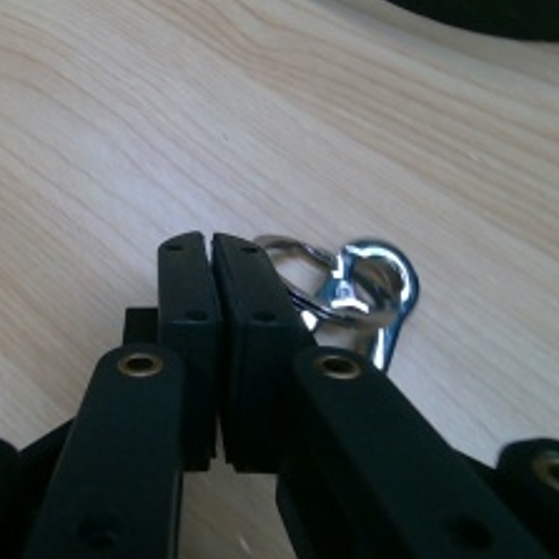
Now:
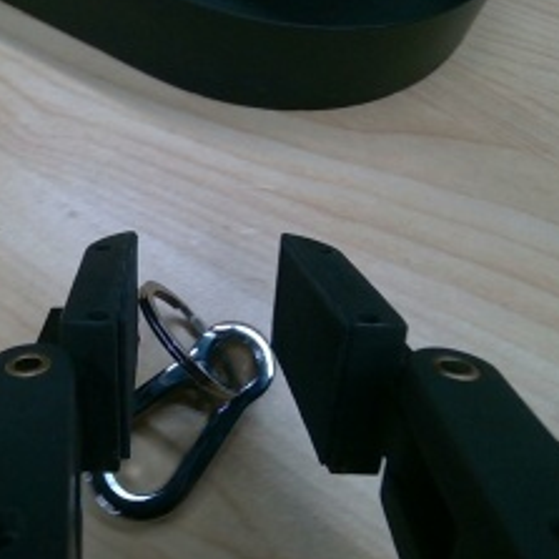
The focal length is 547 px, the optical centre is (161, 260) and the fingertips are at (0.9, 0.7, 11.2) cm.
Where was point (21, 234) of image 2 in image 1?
[251, 144]
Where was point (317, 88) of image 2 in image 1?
out of view
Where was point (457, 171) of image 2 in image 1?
out of view
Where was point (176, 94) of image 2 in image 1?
[404, 15]
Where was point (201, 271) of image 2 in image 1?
[441, 195]
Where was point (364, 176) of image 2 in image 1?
out of view
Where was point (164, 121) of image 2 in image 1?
[395, 43]
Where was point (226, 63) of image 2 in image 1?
out of view
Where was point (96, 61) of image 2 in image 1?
out of view
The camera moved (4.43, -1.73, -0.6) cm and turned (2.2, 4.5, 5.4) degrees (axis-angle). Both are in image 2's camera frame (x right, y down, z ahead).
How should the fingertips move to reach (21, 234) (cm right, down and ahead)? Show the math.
Same point in image 1: (251, 144)
Lens distortion: small
Corrected for the turn = (251, 144) rotated by (-2.2, -4.5, -5.4) degrees = (197, 161)
Shift in x = 197 - 21 = 176 px
Pixels from centre = 197 - 161 = 36 px
Depth = (focal length * move right - pixels from centre * move ahead) / shift = (547 * 4.43 - 36 * (-0.6)) / 176 = (2423.21 - (-21.6)) / 176 = 2444.81 / 176 = 13.9 cm
Right of the camera = (x - centre x) * depth / focal length = (21 - 161) * 13.9 / 547 = -3.6 cm
Down from the camera = (y - centre y) * depth / focal length = (234 - 260) * 13.9 / 547 = -0.7 cm
From the fingertips = (right, down, depth) - fingertips = (-3.6, -0.7, 13.9) - (0.9, 0.7, 11.2) = (-4.5, -1.4, 2.7) cm
Is that point where the fingertips would close? no
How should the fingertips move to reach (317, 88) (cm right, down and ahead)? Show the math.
Same point in image 1: out of view, so can't triangulate
Estimated depth ~ 15.4 cm
Right of the camera = (x - centre x) * depth / focal length = (317 - 161) * 15.4 / 547 = 4.4 cm
Down from the camera = (y - centre y) * depth / focal length = (88 - 260) * 15.4 / 547 = -4.8 cm
From the fingertips = (right, down, depth) - fingertips = (4.4, -4.8, 15.4) - (0.9, 0.7, 11.2) = (3.5, -5.5, 4.2) cm
Is that point where the fingertips would close? no
